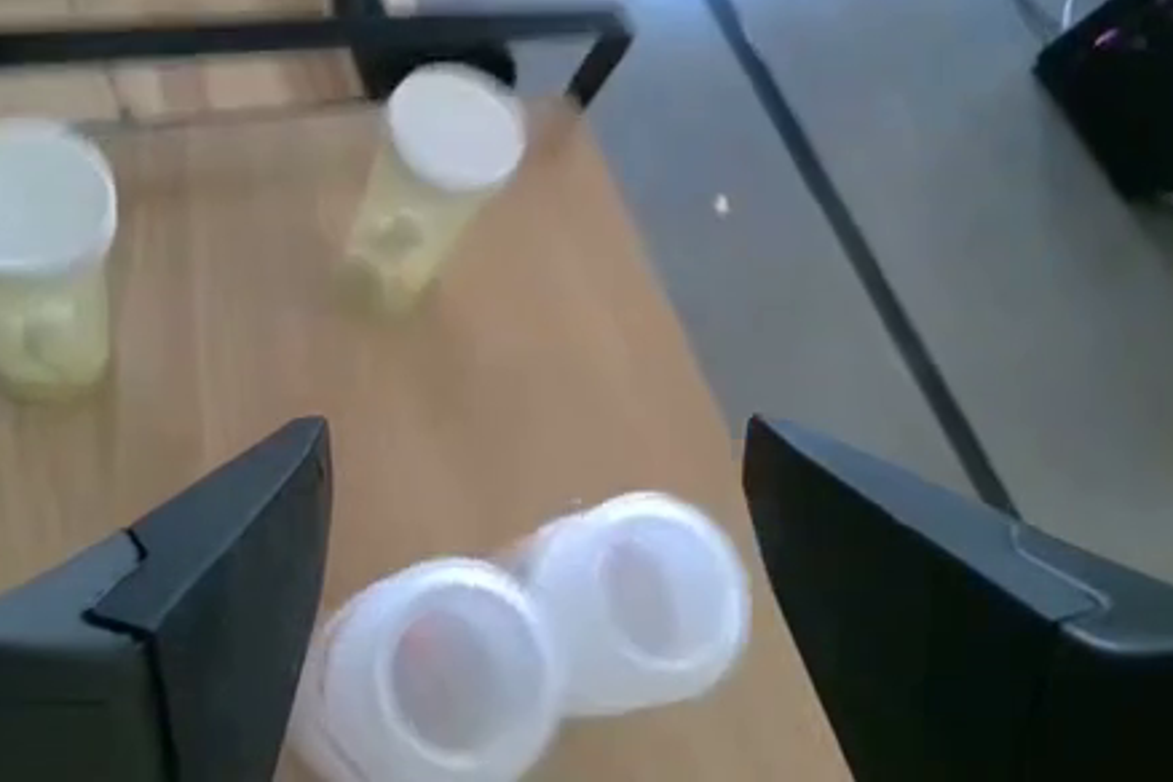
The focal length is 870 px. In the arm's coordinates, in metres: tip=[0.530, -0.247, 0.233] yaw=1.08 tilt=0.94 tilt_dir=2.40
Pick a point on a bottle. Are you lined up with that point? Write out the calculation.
Bottle: pixel (427, 705)
Going straight down, the gripper lands at: (381, 594)
Error right in the picture ≈ -0.007 m (measured parallel to the ground, though from here the point appears right of the landing spot)
Error up in the picture ≈ -0.027 m
Picture right, in the arm's axes = (cos(yaw), sin(yaw)) = (cos(1.08), sin(1.08)) = (0.471, 0.882)
Picture up, in the arm's axes = (-sin(yaw), cos(yaw)) = (-0.882, 0.471)
Move = error right · picture right + error up · picture up = -0.007 · (0.471, 0.882) + (-0.027) · (-0.882, 0.471) = (0.021, -0.019) m
Goal = tip + move = (0.530, -0.247) + (0.021, -0.019) = (0.551, -0.266) m
Distance to move = √(0.021² + (-0.019)²) = 0.028 m
Lined up (within 0.02 m)? 0.028 ≥ 0.02, so no
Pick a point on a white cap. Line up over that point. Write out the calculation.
White cap: pixel (456, 113)
Going straight down, the gripper lands at: (381, 594)
Error right in the picture ≈ -0.007 m (measured parallel to the ground, though from here the point appears right of the landing spot)
Error up in the picture ≈ 0.072 m
Picture right, in the arm's axes = (cos(yaw), sin(yaw)) = (cos(1.08), sin(1.08)) = (0.471, 0.882)
Picture up, in the arm's axes = (-sin(yaw), cos(yaw)) = (-0.882, 0.471)
Move = error right · picture right + error up · picture up = -0.007 · (0.471, 0.882) + 0.072 · (-0.882, 0.471) = (-0.067, 0.028) m
Goal = tip + move = (0.530, -0.247) + (-0.067, 0.028) = (0.463, -0.219) m
Distance to move = √((-0.067)² + 0.028²) = 0.073 m
Lined up before the move (within 0.02 m)? 0.073 ≥ 0.02, so no
